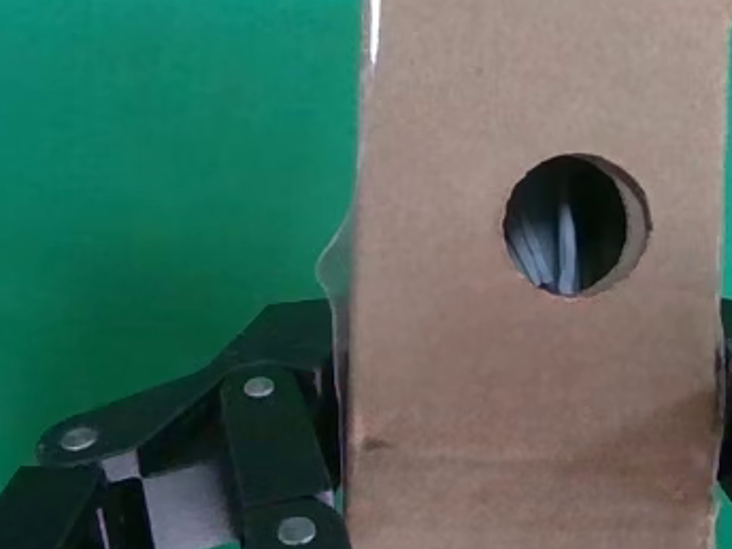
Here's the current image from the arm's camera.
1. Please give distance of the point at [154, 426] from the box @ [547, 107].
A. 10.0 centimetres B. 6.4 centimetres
B.
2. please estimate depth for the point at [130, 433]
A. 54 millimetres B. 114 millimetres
B.
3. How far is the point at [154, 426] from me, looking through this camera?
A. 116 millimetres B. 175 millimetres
A.
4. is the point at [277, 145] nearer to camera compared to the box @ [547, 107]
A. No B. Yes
A.
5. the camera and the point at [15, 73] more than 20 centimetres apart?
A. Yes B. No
A.
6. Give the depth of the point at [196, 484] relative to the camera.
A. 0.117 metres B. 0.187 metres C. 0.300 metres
A.
